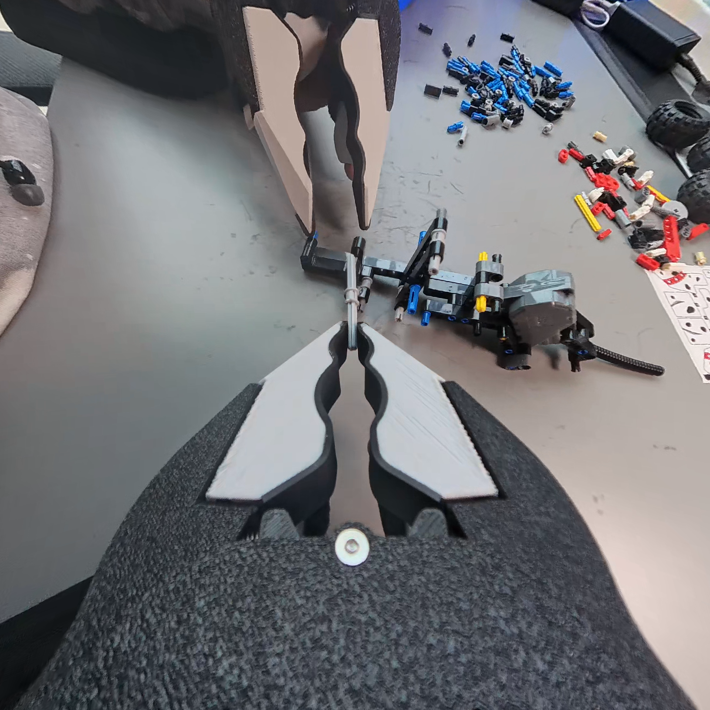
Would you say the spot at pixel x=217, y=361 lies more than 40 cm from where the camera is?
No
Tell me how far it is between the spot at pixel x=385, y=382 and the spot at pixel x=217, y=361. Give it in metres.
Roughly 0.113 m in a straight line.
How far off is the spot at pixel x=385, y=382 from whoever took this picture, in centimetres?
Approximately 9.7 cm.
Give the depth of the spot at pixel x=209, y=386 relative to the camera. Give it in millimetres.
It's about 162 mm away.
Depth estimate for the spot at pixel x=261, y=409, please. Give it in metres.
That's 0.086 m.
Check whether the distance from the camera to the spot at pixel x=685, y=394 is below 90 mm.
No
